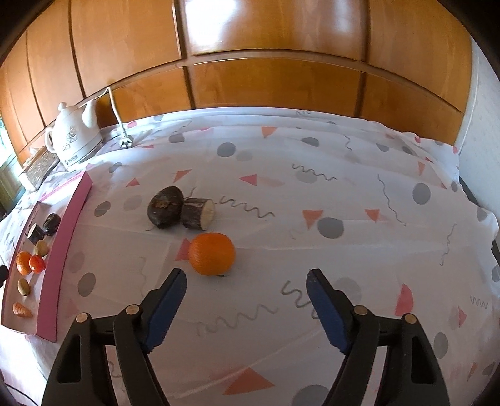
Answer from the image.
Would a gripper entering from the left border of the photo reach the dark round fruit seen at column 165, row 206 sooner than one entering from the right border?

yes

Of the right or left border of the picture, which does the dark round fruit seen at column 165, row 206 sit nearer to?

left

